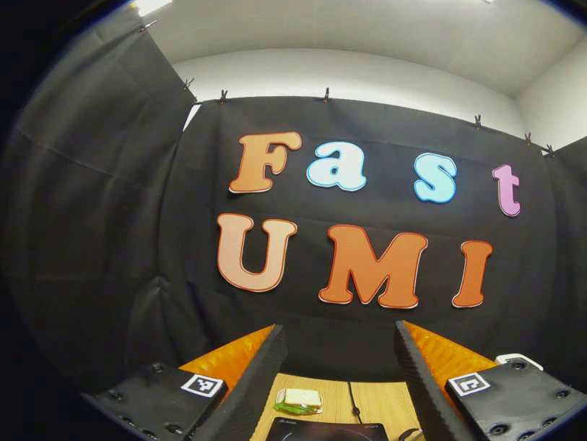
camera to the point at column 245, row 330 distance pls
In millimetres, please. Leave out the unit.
800
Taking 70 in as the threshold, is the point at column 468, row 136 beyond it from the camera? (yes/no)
no
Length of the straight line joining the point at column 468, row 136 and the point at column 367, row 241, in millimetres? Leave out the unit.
736
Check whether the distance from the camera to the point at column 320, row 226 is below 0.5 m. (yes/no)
no
